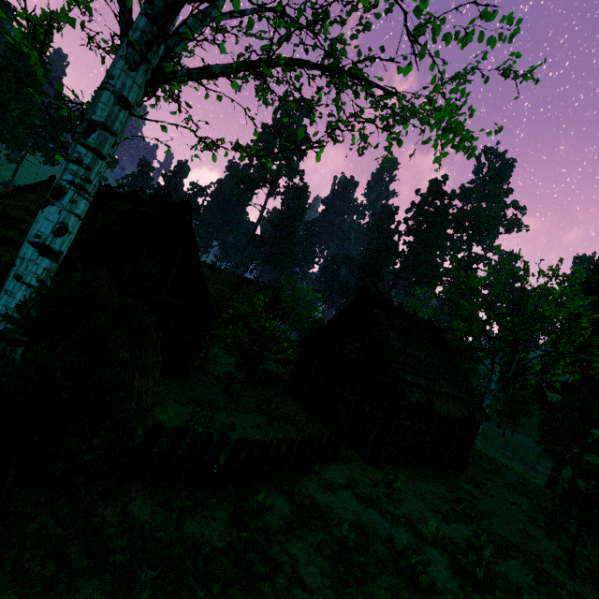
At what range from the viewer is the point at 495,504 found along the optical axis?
1403 centimetres

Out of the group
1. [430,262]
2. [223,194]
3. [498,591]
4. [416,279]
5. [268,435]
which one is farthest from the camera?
[223,194]

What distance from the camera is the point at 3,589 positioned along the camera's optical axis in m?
3.37

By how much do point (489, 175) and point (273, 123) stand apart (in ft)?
159

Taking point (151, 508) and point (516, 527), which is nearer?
point (151, 508)

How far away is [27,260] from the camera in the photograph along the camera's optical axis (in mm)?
4652

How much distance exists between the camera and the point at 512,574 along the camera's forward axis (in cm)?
877

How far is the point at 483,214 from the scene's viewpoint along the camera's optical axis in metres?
56.2

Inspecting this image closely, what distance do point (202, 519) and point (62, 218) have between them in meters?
6.17

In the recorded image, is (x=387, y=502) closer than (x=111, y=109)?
No

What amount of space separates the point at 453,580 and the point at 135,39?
44.1ft

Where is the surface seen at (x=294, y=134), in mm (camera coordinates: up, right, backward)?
(38058, -1186, -69000)

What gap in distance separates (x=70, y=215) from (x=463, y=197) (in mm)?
77650

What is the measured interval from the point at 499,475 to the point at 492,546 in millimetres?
11785

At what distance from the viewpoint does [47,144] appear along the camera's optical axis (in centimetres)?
5603

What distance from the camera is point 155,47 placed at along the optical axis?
206 inches

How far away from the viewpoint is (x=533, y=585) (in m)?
8.54

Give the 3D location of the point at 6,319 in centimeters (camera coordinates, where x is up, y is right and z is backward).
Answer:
(-19, -271, -276)

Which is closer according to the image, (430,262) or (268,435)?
(268,435)

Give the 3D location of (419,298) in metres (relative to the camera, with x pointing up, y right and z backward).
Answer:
(0.35, 29.87, -74.38)

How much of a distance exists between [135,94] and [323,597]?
9797mm

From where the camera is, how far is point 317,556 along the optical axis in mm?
6656

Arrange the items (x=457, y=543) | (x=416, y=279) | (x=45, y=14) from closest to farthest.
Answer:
(x=45, y=14), (x=457, y=543), (x=416, y=279)
